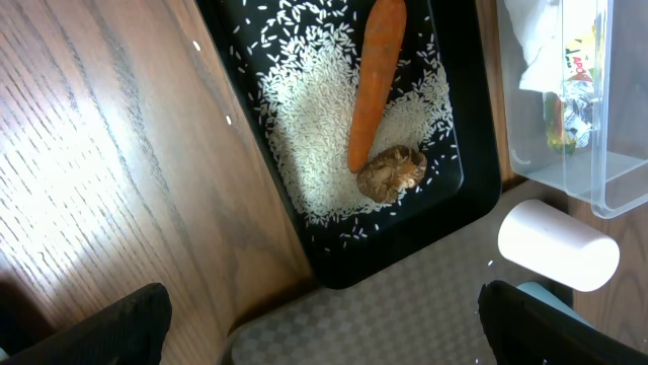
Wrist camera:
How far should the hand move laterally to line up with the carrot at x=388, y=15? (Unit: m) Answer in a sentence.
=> Relative to the jaws, the side-to-side position of the carrot at x=388, y=15 is 0.044 meters to the right.
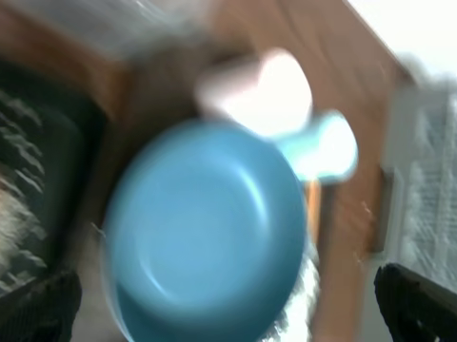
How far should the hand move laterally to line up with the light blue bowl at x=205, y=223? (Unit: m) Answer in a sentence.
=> Relative to the jaws, the side-to-side position of the light blue bowl at x=205, y=223 is 0.024 meters to the left.
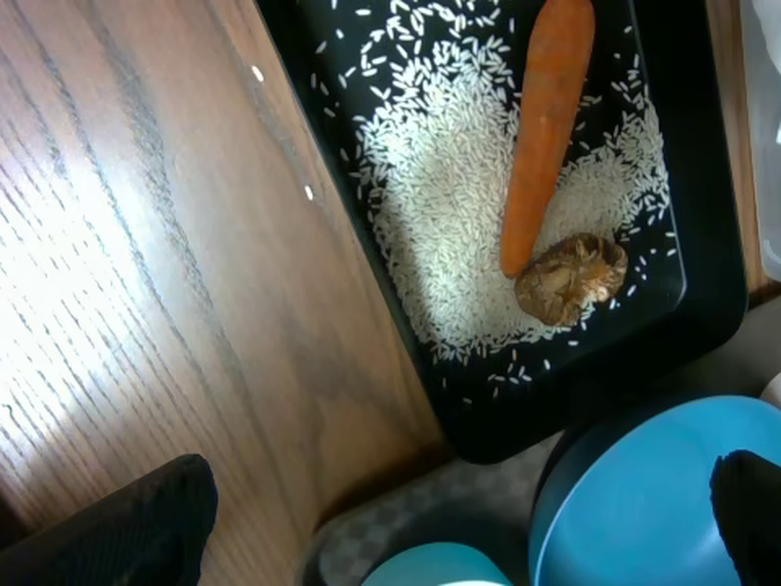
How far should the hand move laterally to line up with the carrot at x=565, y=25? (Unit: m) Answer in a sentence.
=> Relative to the jaws, the side-to-side position of the carrot at x=565, y=25 is 0.044 meters to the right.
